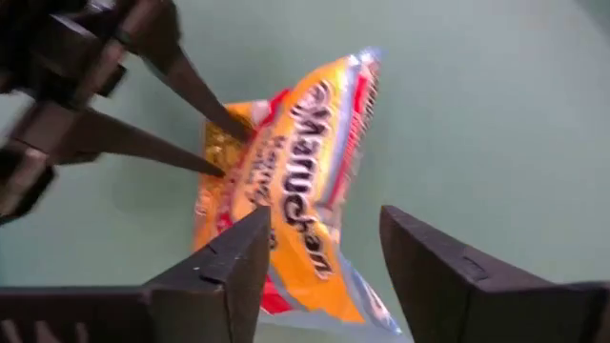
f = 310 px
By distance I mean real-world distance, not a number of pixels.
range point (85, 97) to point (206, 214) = 83mm
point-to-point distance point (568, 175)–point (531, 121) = 33mm
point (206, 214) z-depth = 180mm
